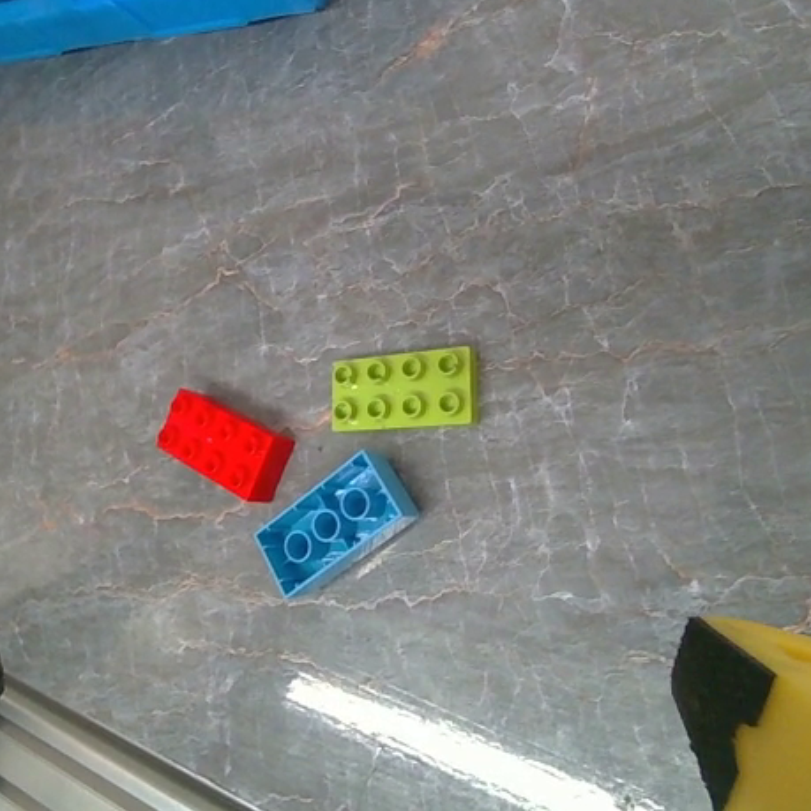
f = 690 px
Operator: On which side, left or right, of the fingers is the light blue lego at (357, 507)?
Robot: right
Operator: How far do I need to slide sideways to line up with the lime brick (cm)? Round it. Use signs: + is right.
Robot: 3
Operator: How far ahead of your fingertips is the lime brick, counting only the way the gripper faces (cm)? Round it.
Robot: 19
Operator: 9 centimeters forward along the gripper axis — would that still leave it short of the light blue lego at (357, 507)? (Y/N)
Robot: Y
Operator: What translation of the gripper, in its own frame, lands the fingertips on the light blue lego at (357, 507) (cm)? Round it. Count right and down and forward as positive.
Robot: [1, 10, 17]
